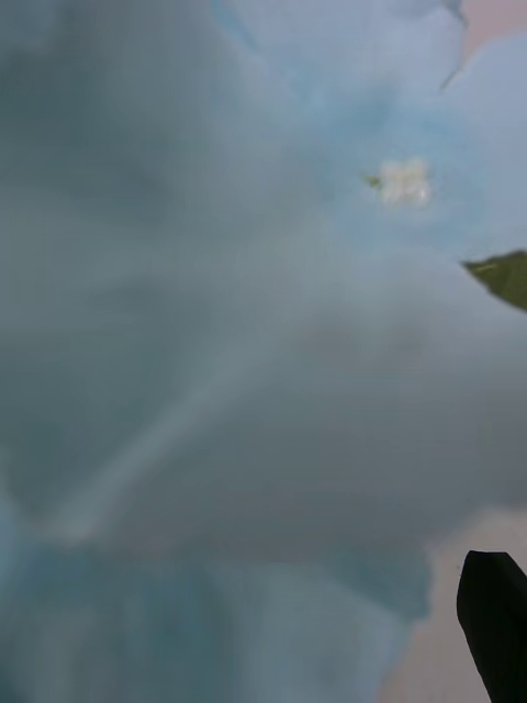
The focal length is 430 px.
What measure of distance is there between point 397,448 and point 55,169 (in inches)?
5.81

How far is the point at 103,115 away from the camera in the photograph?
0.15 m

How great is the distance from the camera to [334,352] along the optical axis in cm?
13.2

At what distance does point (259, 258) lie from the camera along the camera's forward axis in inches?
5.41

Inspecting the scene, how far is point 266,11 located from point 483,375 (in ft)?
0.45

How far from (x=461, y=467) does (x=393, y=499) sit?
2.2cm

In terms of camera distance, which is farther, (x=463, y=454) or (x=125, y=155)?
(x=125, y=155)

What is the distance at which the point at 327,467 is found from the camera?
0.13 m

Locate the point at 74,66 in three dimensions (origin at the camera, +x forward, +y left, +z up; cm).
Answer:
(15.2, 6.6, 10.2)

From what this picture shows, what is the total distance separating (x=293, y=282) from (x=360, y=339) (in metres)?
0.03

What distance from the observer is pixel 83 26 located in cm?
15.2

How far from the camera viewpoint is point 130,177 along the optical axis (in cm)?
14.6

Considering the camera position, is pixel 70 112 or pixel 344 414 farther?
pixel 70 112

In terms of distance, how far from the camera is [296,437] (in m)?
0.13

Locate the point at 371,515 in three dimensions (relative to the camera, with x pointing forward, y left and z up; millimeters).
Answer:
(127, -34, -48)

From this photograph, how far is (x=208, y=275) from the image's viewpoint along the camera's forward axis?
13.8cm

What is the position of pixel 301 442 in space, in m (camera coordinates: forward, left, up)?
(0.131, -0.013, -0.027)

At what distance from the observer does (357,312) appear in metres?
0.13

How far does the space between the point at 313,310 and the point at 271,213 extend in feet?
0.11

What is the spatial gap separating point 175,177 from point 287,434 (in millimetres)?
92
